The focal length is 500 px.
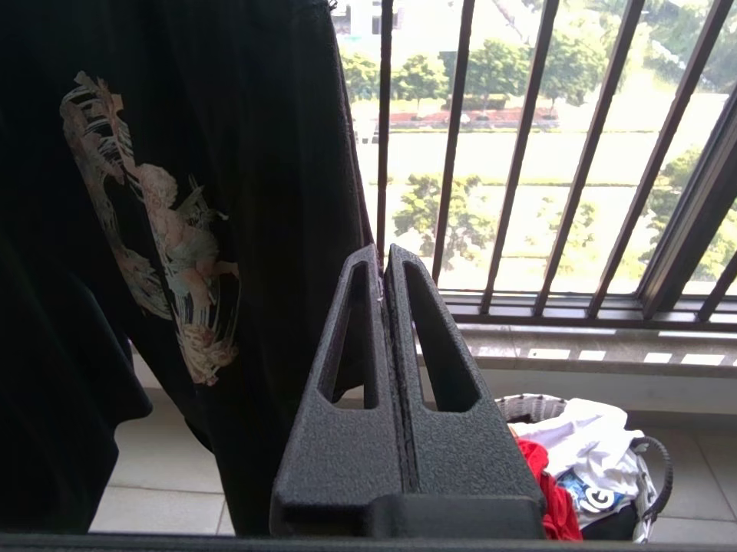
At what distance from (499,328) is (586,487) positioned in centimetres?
41.9

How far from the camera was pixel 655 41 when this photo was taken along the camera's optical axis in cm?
82.6

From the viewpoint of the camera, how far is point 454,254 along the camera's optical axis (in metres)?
1.14

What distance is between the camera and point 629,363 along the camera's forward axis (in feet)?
3.81

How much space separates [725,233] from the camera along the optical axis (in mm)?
1101

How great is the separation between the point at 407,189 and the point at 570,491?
62.8 centimetres

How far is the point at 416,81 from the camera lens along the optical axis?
86.8 centimetres

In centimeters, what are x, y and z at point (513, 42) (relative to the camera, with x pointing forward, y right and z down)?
(82.3, 23.3, -37.8)

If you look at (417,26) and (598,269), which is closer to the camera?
(417,26)

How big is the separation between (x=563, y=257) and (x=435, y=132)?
439 mm

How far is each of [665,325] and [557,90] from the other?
64.6cm

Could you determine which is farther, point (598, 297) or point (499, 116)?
point (598, 297)

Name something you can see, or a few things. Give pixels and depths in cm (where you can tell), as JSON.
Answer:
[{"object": "garment", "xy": [547, 491]}, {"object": "basket", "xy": [532, 407], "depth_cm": 102.4}]

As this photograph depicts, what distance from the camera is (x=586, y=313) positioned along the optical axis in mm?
1191

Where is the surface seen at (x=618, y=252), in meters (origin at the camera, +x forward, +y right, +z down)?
(1.087, 0.526, -0.050)

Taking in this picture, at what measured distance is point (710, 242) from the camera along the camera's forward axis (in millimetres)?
1099

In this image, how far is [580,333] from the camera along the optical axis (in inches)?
47.95
